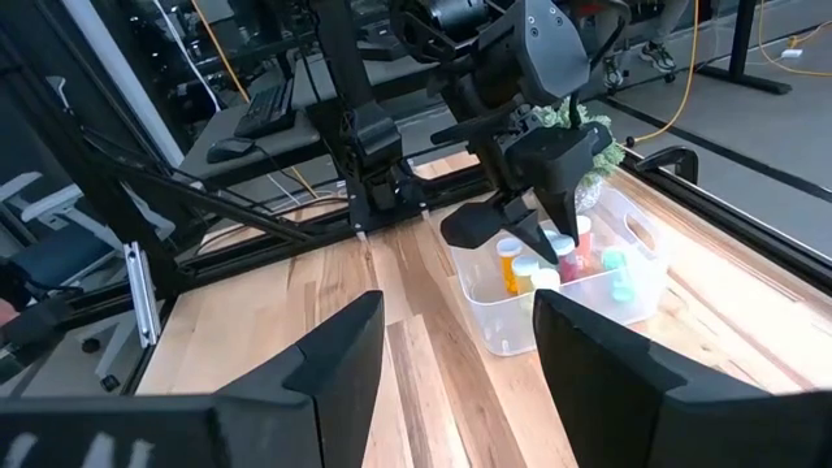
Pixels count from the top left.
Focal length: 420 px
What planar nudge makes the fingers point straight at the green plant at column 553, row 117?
10.9 cm to the right, then 1.8 cm up

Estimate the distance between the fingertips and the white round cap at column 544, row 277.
31.0 cm

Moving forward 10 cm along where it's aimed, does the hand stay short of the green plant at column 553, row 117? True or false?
true

